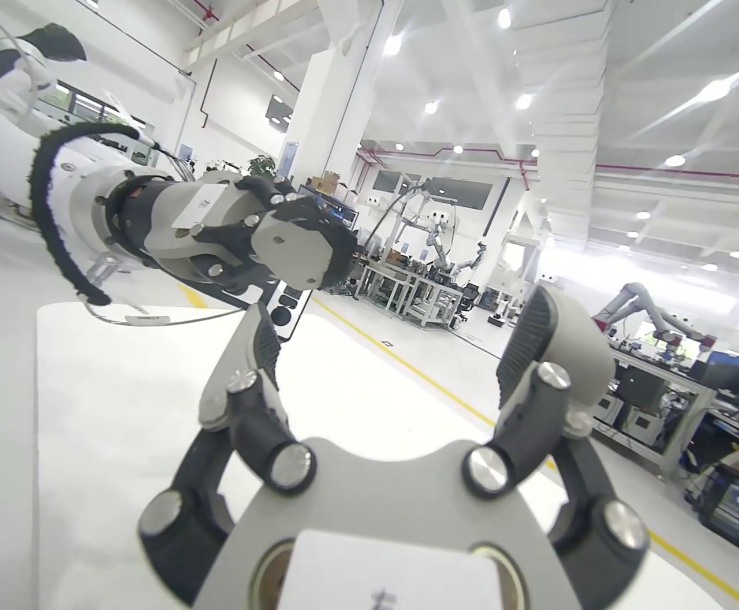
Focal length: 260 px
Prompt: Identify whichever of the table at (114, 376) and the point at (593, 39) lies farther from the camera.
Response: The point at (593, 39).

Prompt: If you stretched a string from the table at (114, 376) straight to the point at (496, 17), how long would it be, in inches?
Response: Around 217.4in.

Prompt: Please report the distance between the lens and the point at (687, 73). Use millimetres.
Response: Around 3455mm.

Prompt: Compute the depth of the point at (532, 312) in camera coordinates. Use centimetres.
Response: Around 8.7cm.

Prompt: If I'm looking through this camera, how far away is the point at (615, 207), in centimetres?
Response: Around 581.7cm.

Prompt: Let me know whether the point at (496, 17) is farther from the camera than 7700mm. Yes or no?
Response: No.

